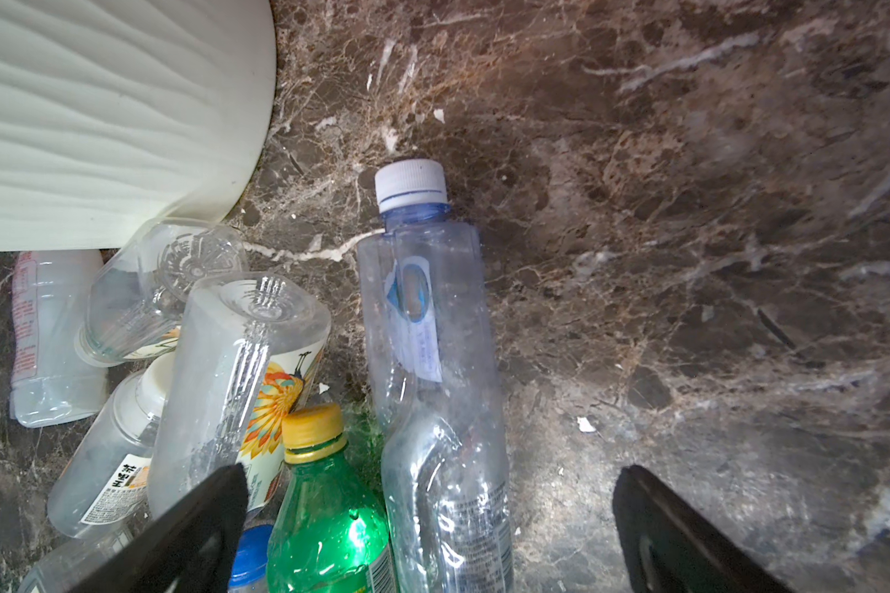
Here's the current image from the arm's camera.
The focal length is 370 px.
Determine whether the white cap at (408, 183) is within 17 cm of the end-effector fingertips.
yes
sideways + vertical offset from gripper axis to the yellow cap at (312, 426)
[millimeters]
The alignment correction needed for the yellow cap at (312, 426) in the gripper's frame is 57 mm to the left and 57 mm down.
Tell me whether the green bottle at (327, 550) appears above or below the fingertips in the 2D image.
In the 2D image, the green bottle at (327, 550) is below the fingertips.
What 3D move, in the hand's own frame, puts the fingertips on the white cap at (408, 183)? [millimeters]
Measured from the fingertips in the gripper's own frame, the white cap at (408, 183) lies 9 mm to the left, 49 mm up and 94 mm forward.
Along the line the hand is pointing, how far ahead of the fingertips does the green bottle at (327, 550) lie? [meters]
The green bottle at (327, 550) is 0.036 m ahead.
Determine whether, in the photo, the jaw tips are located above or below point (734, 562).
The jaw tips appear above point (734, 562) in the photo.
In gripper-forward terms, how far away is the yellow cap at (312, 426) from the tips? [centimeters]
6.9 cm along the approach axis.
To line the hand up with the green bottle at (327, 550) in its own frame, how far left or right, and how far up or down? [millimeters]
You'd move 46 mm to the left and 94 mm down.
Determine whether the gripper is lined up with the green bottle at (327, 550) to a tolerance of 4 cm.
no
